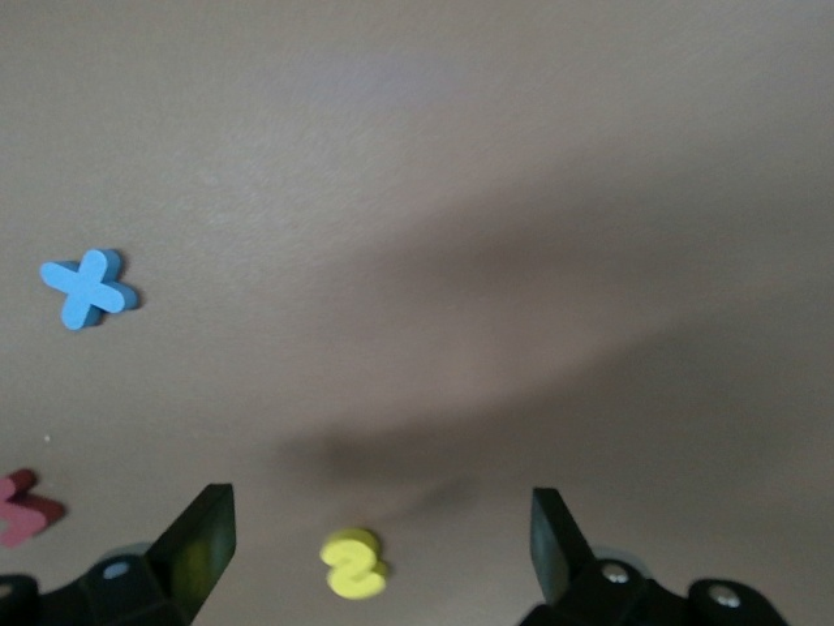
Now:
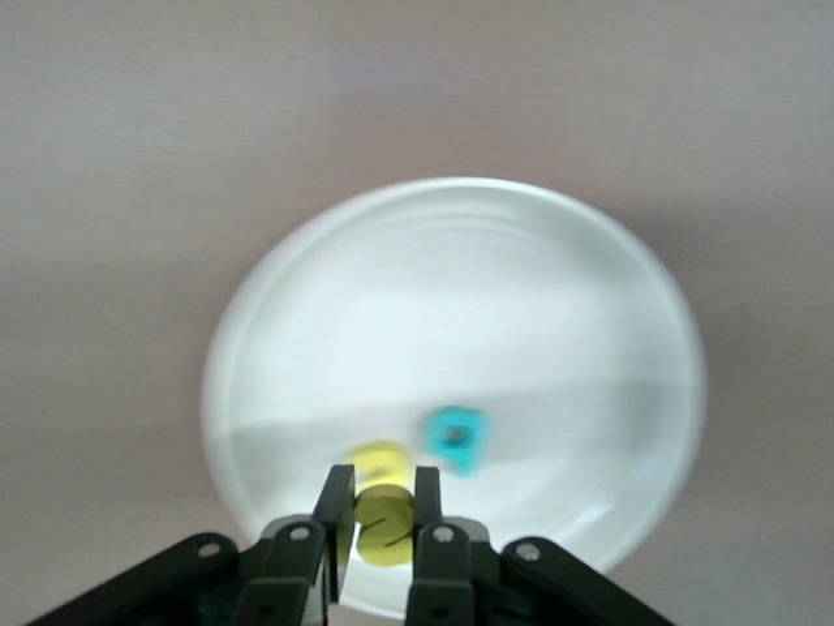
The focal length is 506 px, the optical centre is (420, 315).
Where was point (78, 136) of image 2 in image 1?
out of view
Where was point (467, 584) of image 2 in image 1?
on the gripper
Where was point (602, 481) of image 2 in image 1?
out of view
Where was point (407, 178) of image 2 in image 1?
out of view
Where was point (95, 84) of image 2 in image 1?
out of view
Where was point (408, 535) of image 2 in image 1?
moved
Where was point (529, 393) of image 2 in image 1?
out of view
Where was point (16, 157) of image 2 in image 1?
out of view
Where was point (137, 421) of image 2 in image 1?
out of view
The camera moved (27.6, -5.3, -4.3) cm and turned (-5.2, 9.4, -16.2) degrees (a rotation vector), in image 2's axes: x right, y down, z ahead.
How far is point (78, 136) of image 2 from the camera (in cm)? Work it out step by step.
Match in image 1: out of view, so can't triangulate
Depth ≈ 19.1 cm
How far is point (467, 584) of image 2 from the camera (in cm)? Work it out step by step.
Match in image 1: it moves with the camera, so can't triangulate
Depth ≈ 9.5 cm
